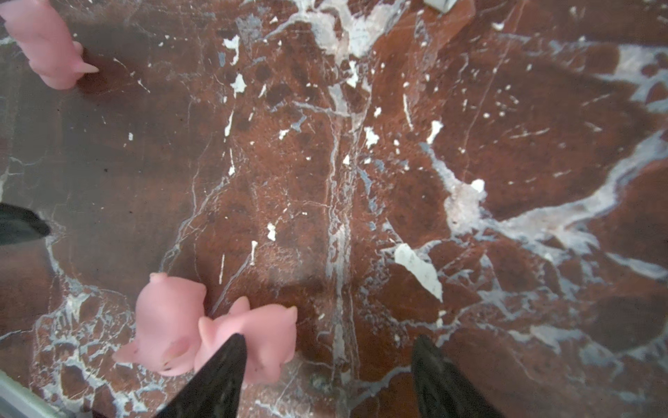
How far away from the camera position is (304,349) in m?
0.12

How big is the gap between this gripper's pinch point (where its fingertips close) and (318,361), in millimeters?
27

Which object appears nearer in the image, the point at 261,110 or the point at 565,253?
the point at 565,253

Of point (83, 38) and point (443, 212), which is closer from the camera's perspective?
point (443, 212)

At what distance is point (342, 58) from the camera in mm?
120

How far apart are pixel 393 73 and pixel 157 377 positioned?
20.5 centimetres

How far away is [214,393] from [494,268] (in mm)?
111

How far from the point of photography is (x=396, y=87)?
0.369 ft

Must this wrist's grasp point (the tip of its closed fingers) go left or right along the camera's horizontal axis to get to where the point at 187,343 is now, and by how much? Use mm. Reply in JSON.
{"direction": "left", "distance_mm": 66}

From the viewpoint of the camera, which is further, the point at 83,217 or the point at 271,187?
the point at 83,217

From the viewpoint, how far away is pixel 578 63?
0.310ft

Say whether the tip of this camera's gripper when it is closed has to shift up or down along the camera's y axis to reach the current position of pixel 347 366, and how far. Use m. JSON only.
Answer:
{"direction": "down", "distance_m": 0.018}

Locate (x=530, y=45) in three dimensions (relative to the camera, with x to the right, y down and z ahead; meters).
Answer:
(0.087, -0.065, 0.099)

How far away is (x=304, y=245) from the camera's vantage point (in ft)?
0.39

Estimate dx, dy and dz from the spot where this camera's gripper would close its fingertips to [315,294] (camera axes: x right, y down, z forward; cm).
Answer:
(-0.4, -1.1, 2.2)

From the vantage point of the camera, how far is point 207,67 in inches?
5.58

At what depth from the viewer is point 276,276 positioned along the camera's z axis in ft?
0.40

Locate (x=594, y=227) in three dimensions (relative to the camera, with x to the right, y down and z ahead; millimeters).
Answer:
(103, 6, 90)

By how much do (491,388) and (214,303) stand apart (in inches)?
5.36

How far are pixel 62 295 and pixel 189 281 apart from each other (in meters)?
0.12

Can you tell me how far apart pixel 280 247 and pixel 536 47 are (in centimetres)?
14.1

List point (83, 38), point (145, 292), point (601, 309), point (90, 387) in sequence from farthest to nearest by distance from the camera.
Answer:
point (83, 38), point (90, 387), point (145, 292), point (601, 309)

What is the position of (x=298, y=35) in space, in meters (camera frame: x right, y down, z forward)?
(-0.015, -0.089, 0.127)

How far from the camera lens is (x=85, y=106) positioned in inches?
6.58

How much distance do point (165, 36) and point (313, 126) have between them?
0.394ft

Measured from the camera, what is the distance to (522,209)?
97mm

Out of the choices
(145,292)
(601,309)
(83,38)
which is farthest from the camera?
(83,38)
